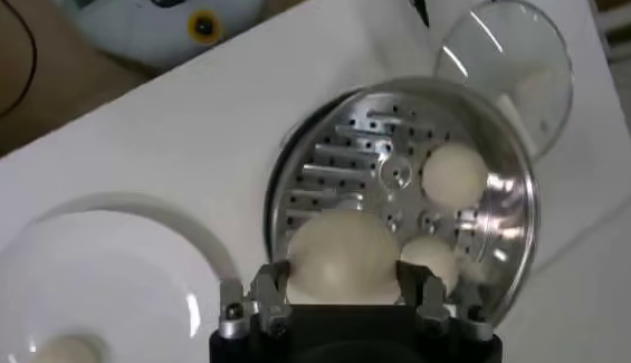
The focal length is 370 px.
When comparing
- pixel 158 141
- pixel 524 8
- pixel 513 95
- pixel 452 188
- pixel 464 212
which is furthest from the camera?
pixel 524 8

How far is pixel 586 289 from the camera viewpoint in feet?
1.932

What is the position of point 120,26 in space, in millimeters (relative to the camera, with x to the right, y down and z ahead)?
(-486, -386, 918)

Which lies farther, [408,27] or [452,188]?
[408,27]

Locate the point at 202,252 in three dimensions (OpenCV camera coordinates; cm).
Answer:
(-15.9, 10.1, 52.1)

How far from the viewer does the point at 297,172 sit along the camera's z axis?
0.394 metres

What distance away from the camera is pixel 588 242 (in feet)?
2.239

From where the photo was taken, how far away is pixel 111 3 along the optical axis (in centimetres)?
90.8

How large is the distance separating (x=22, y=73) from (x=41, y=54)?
76 mm

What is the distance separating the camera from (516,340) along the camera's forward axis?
0.574 meters

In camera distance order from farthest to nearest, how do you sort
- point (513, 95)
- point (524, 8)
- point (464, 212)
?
point (524, 8) → point (513, 95) → point (464, 212)

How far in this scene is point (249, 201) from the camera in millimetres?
533

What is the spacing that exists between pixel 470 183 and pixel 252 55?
339 millimetres

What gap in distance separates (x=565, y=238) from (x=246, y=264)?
0.610m

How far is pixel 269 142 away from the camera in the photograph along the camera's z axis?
53.2cm

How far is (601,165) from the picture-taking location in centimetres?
70.2

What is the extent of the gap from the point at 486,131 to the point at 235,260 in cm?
37.7

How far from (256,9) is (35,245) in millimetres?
780

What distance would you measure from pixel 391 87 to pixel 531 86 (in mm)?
345

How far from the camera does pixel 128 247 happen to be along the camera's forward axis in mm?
489

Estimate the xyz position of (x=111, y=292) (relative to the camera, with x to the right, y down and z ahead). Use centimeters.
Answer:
(-27.4, 14.8, 49.4)

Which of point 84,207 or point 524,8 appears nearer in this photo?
point 84,207
